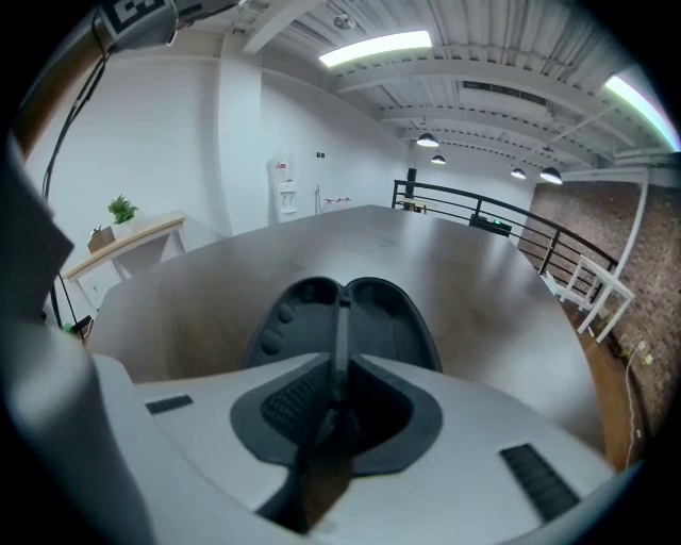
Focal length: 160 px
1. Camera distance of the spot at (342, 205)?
11.5 feet.
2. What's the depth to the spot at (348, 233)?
1.5 feet.
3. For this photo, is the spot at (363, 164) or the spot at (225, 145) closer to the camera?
The spot at (225, 145).
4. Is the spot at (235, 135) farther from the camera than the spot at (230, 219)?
No.
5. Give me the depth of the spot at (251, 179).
5.9 feet.
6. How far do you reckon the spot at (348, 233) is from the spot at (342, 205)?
11.0 feet.
